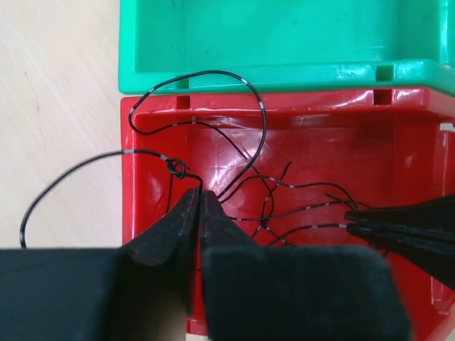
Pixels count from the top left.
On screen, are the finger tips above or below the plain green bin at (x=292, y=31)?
Below
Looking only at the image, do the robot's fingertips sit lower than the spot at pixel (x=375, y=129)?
Yes
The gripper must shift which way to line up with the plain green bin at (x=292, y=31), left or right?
right
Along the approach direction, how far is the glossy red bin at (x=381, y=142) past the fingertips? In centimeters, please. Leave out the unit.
5.0
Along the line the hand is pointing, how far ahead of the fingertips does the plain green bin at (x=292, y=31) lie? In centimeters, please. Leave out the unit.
11.6
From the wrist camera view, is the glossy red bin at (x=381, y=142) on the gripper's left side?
No
